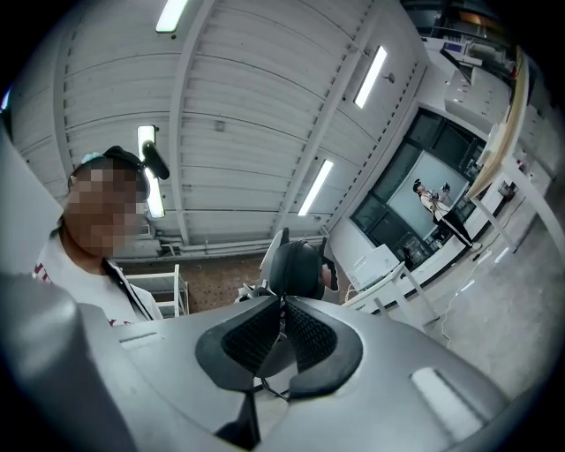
Prompt: How much more remote from the camera is pixel (384, 217) than pixel (245, 175)? (in meters)
Response: 0.74

Prompt: I need to know: is pixel (163, 282) over 0.74 metres from the camera? Return a boolean.
Response: true

Prompt: how far pixel (220, 131) from pixel (245, 175)
(in meters)
Response: 0.77

Prompt: Estimate the extra distance from the camera to pixel (384, 147) compared with pixel (301, 128). (in meters)
Response: 0.50

Prompt: Any idea how far pixel (163, 282) is from pixel (384, 147)? (in meters)
Response: 4.90

Prompt: Do you think pixel (220, 131) or pixel (206, 259) is closer to the camera?
Response: pixel (220, 131)

